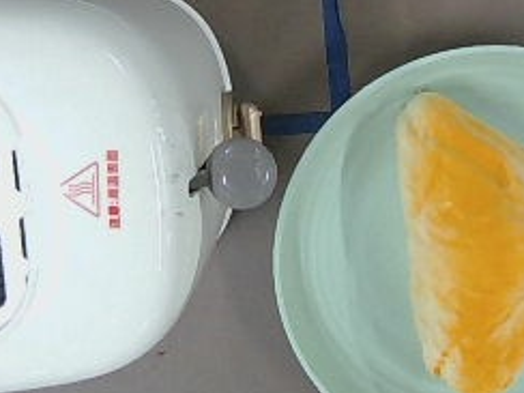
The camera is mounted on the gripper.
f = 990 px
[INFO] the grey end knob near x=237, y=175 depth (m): 0.33
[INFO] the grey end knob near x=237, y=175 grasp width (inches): 1
